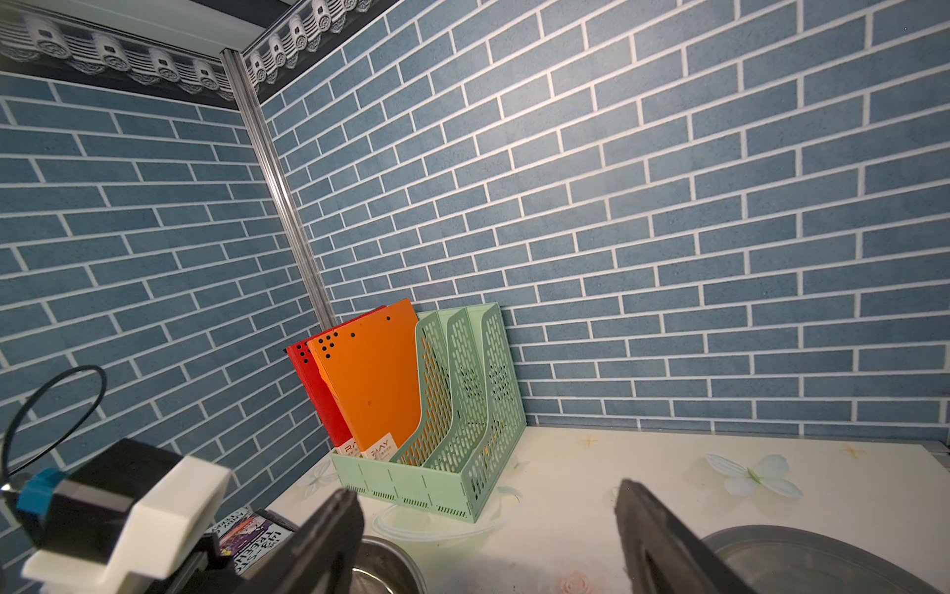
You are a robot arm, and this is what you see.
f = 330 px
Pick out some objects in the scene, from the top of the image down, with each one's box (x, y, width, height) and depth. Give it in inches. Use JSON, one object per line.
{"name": "orange folder", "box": [308, 299, 113, 156], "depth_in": 27.0}
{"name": "red folder", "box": [286, 311, 87, 136], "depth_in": 26.9}
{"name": "gray round plate", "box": [703, 525, 237, 69], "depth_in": 15.2}

